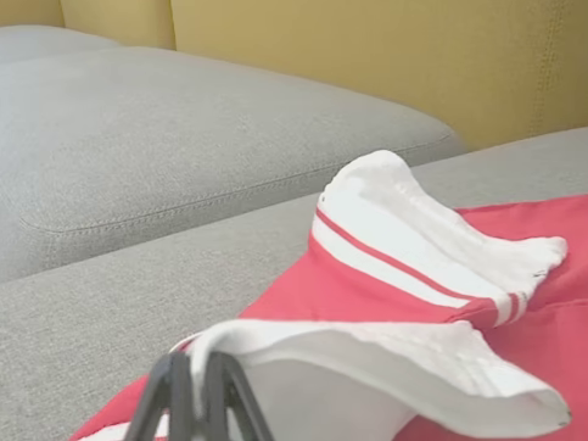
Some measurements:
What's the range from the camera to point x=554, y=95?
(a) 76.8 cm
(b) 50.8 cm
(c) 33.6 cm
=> (a) 76.8 cm
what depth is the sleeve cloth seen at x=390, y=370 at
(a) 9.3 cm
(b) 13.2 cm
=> (b) 13.2 cm
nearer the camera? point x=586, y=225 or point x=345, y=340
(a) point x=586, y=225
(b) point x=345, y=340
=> (b) point x=345, y=340
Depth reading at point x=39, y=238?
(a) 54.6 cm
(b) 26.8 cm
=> (a) 54.6 cm
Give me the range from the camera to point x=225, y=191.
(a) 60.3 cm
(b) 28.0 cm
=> (a) 60.3 cm
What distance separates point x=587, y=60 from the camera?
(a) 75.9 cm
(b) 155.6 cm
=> (a) 75.9 cm
